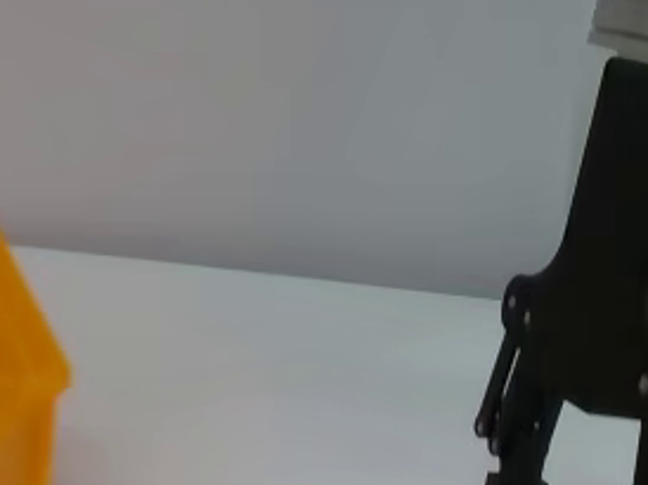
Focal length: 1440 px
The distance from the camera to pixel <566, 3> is 74.8 cm.
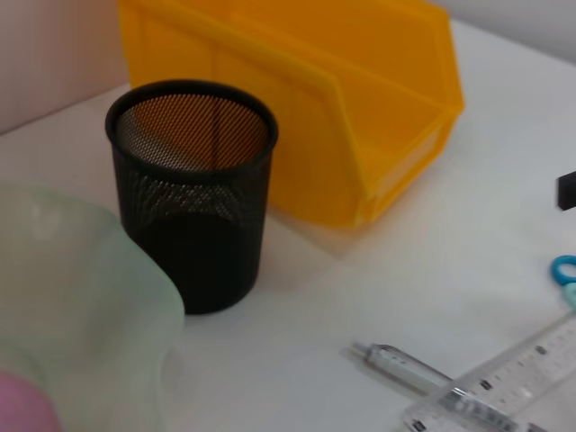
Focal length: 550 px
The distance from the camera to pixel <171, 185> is 24.8 cm.
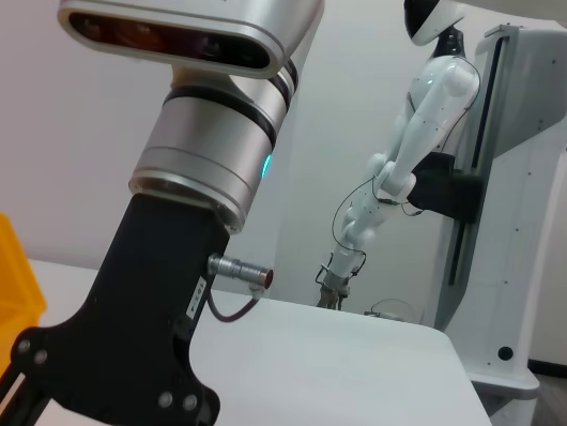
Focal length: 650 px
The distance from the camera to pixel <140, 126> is 78.1 cm.
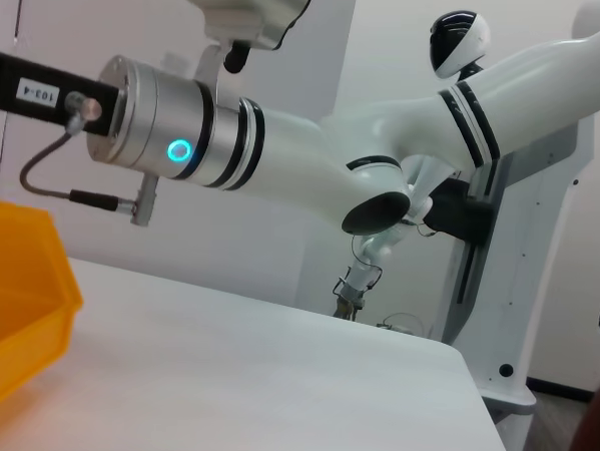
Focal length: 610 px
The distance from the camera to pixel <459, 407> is 55.5 cm.
